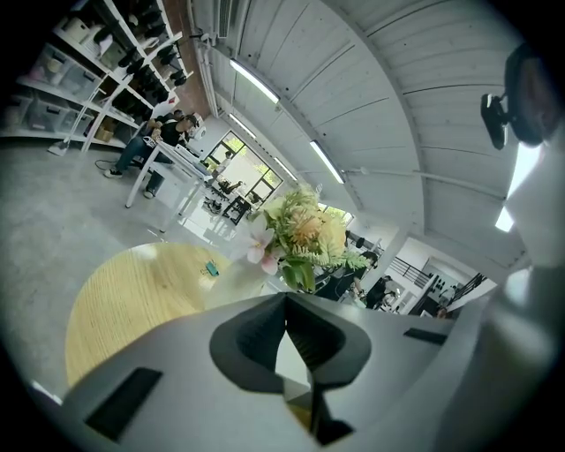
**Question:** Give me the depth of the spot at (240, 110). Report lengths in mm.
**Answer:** 3203 millimeters

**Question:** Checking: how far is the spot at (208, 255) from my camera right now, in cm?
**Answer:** 40.6 centimeters

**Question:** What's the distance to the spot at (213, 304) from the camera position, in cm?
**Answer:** 22.1 centimeters

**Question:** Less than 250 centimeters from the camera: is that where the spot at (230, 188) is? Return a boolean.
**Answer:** False

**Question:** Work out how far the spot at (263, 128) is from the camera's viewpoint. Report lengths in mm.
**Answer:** 3629 millimeters

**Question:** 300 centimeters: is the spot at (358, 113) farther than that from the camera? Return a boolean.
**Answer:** False

